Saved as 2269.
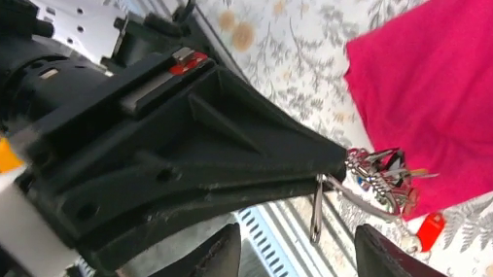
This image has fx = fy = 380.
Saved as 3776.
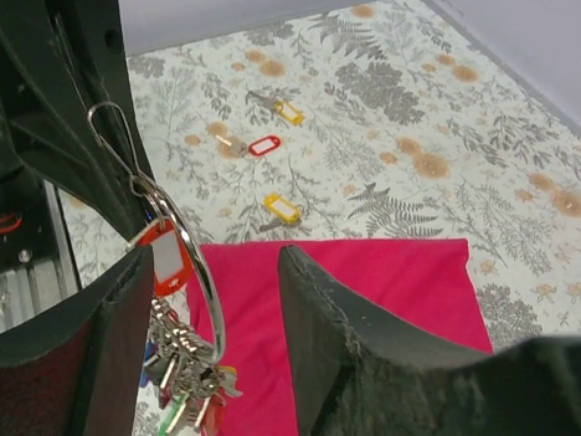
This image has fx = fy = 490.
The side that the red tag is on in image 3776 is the left.
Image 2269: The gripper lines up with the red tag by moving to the right.
